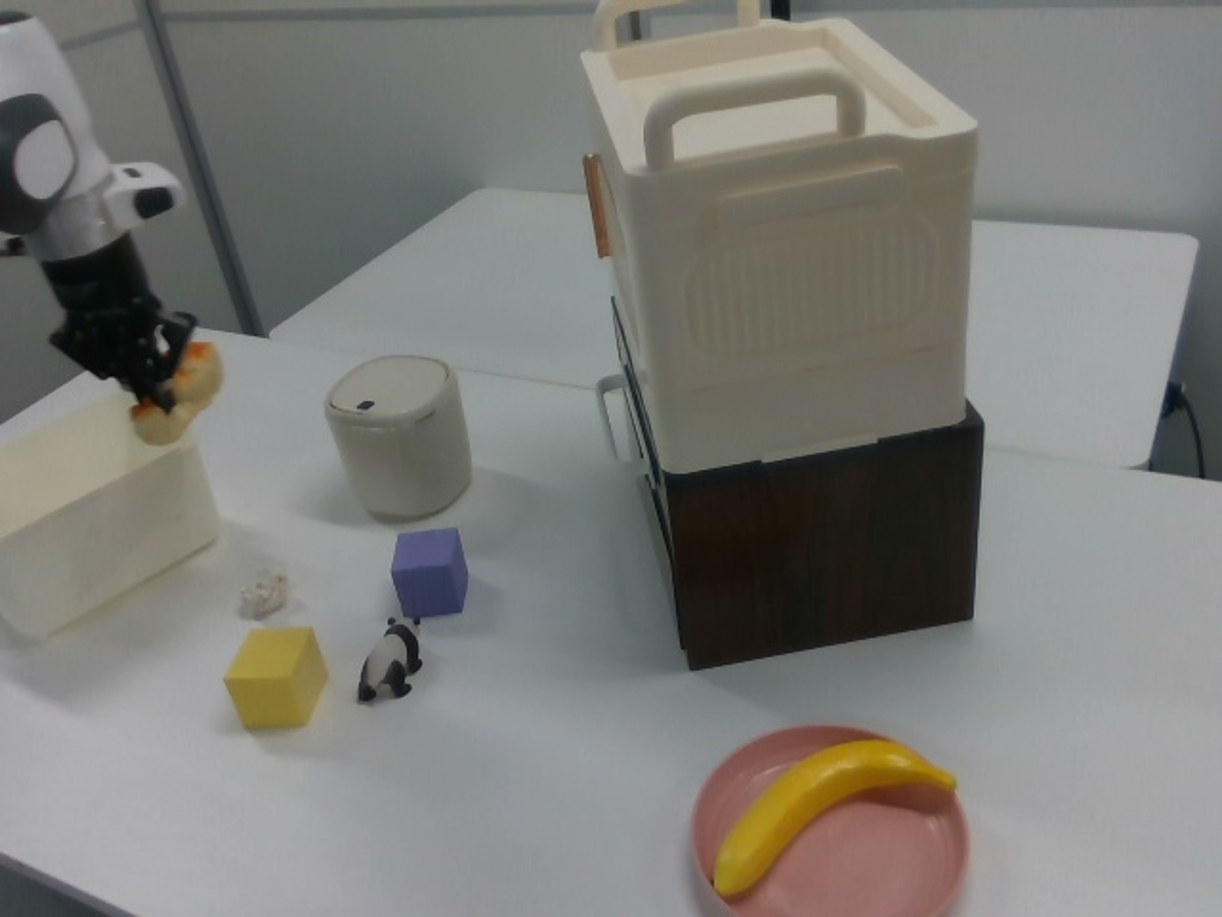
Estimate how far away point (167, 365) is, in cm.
101.7
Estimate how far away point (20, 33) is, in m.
0.83
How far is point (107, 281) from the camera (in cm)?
94.6
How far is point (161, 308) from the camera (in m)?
1.00
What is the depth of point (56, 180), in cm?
83.3
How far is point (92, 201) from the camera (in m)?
0.91
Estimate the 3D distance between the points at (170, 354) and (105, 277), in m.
0.09
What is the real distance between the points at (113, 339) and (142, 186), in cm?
14.6
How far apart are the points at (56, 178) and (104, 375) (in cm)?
24.1
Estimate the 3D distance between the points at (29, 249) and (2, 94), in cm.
14.4
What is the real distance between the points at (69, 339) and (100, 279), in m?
0.10
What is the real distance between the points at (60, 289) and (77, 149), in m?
0.12
